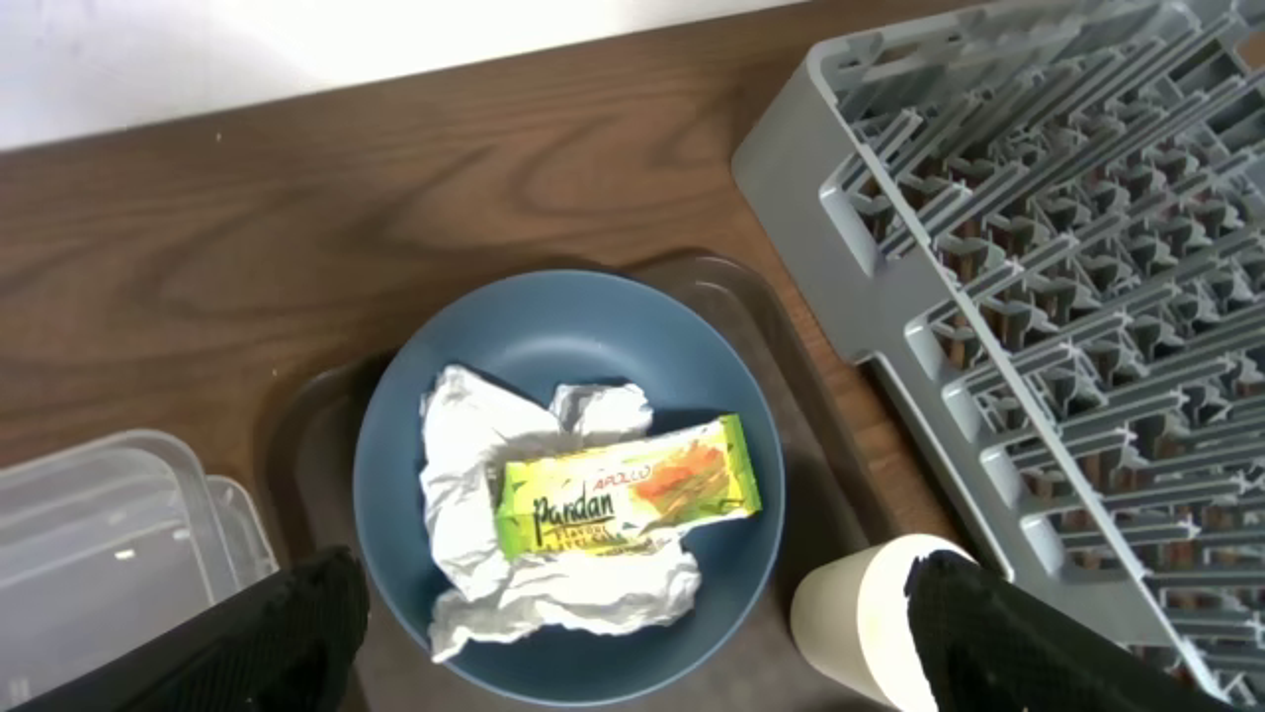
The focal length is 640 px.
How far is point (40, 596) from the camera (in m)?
0.266
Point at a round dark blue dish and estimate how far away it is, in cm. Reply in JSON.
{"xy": [556, 327], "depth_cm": 34.6}
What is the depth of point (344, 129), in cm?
38.6
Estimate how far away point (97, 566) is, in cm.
27.4
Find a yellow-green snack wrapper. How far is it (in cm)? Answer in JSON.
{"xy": [599, 501], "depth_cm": 31.8}
